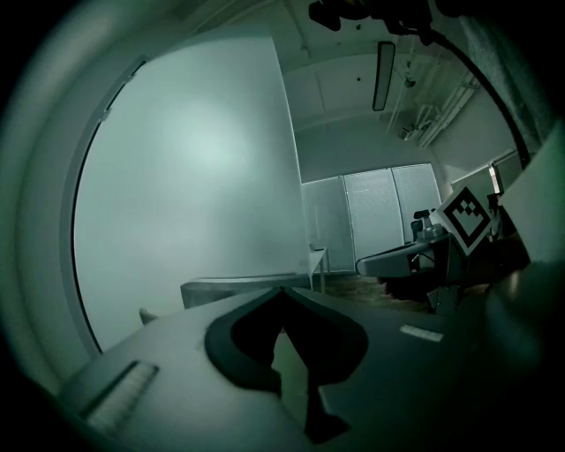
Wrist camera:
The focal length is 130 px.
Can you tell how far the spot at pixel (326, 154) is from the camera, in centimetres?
303.8 centimetres
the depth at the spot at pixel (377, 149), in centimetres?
259.1 centimetres
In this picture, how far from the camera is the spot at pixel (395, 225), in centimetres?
247.3 centimetres
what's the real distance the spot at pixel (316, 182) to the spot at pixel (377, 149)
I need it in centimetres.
174.3 centimetres
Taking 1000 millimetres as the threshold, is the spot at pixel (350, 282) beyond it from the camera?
Yes
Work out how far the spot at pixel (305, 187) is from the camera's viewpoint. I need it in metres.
3.313 metres
